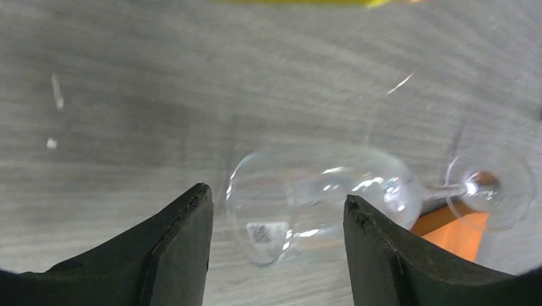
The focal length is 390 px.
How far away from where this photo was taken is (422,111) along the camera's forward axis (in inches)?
10.33

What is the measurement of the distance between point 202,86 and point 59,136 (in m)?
0.055

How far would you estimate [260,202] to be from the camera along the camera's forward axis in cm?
19.9

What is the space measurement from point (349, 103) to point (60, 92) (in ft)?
0.468

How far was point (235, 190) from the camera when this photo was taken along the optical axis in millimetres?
187

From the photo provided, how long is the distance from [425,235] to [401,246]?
0.215 meters

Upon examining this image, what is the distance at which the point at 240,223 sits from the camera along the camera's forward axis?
19.6cm

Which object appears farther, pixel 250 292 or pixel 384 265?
pixel 250 292

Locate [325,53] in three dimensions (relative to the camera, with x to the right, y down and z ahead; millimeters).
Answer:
(28, -50, 193)

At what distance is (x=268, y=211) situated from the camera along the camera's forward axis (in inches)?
8.05

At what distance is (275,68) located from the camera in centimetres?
17.9

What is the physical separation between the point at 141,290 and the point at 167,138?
0.092 meters

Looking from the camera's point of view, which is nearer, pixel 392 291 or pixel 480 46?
pixel 392 291

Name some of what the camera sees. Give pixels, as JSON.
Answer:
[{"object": "clear wine glass", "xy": [311, 205]}]

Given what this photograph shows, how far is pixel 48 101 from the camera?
0.130 metres

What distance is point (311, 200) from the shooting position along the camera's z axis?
21.7 centimetres

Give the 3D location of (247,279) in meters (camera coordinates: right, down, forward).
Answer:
(-0.013, 0.069, 0.212)
